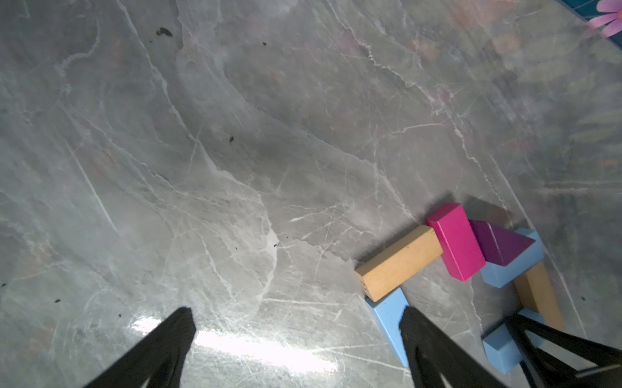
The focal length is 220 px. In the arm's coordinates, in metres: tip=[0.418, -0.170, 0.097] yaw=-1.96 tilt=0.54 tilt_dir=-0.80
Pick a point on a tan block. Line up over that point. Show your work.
Tan block: at (415, 249)
Going straight down, the gripper lands at: (280, 264)
Gap right in the picture: about 0.114 m
Gap up in the picture: about 0.009 m
Picture right, in the arm's axes = (cos(yaw), sin(yaw)) = (cos(-1.96), sin(-1.96)) = (-0.379, -0.925)
Picture up, in the arm's axes = (-sin(yaw), cos(yaw)) = (0.925, -0.379)
Move = gap right * picture right + gap up * picture up = 0.114 * (-0.379, -0.925) + 0.009 * (0.925, -0.379) = (-0.035, -0.109) m
New position = tip + move = (0.418, -0.170) + (-0.035, -0.109) = (0.383, -0.279) m
Length of the move = sqrt((-0.035)^2 + (-0.109)^2) = 0.114 m
Lined up to begin with (within 0.02 m)? 0.114 >= 0.02, so no
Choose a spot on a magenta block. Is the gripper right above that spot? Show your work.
Magenta block: at (463, 257)
Going straight down, the gripper lands at: (280, 264)
Gap right in the picture: about 0.162 m
Gap up in the picture: about 0.000 m
Picture right, in the arm's axes = (cos(yaw), sin(yaw)) = (cos(-1.96), sin(-1.96)) = (-0.379, -0.925)
Picture up, in the arm's axes = (-sin(yaw), cos(yaw)) = (0.925, -0.379)
Move = gap right * picture right + gap up * picture up = 0.162 * (-0.379, -0.925) + 0.000 * (0.925, -0.379) = (-0.061, -0.150) m
New position = tip + move = (0.418, -0.170) + (-0.061, -0.150) = (0.357, -0.320) m
Length of the move = sqrt((-0.061)^2 + (-0.150)^2) = 0.162 m
Lined up (within 0.02 m)? 0.162 >= 0.02, so no
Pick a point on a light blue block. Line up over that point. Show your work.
Light blue block: at (387, 309)
Going straight down, the gripper lands at: (280, 264)
Gap right in the picture: about 0.087 m
Gap up in the picture: about -0.037 m
Picture right, in the arm's axes = (cos(yaw), sin(yaw)) = (cos(-1.96), sin(-1.96)) = (-0.379, -0.925)
Picture up, in the arm's axes = (-sin(yaw), cos(yaw)) = (0.925, -0.379)
Move = gap right * picture right + gap up * picture up = 0.087 * (-0.379, -0.925) + (-0.037) * (0.925, -0.379) = (-0.067, -0.066) m
New position = tip + move = (0.418, -0.170) + (-0.067, -0.066) = (0.351, -0.236) m
Length of the move = sqrt((-0.067)^2 + (-0.066)^2) = 0.094 m
Lined up to begin with (within 0.02 m)? 0.094 >= 0.02, so no
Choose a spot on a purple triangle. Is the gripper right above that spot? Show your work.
Purple triangle: at (502, 243)
Going straight down, the gripper lands at: (280, 264)
Gap right in the picture: about 0.186 m
Gap up in the picture: about 0.014 m
Picture right, in the arm's axes = (cos(yaw), sin(yaw)) = (cos(-1.96), sin(-1.96)) = (-0.379, -0.925)
Picture up, in the arm's axes = (-sin(yaw), cos(yaw)) = (0.925, -0.379)
Move = gap right * picture right + gap up * picture up = 0.186 * (-0.379, -0.925) + 0.014 * (0.925, -0.379) = (-0.058, -0.177) m
New position = tip + move = (0.418, -0.170) + (-0.058, -0.177) = (0.360, -0.347) m
Length of the move = sqrt((-0.058)^2 + (-0.177)^2) = 0.186 m
Lined up (within 0.02 m)? 0.186 >= 0.02, so no
